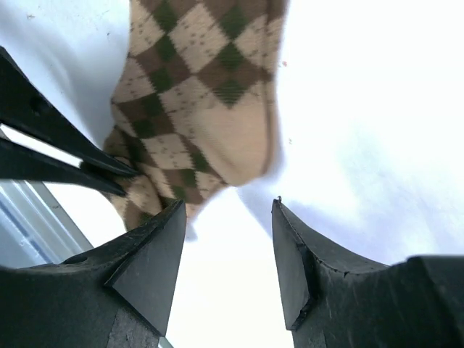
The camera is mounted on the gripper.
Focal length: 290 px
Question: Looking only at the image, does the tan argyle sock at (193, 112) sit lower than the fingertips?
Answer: No.

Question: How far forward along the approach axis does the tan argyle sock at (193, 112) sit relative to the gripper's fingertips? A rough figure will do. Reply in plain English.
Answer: 4 centimeters ahead.

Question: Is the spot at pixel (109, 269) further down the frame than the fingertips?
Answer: Yes.

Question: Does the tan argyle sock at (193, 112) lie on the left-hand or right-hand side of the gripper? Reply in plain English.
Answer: For the tan argyle sock at (193, 112), it's left.

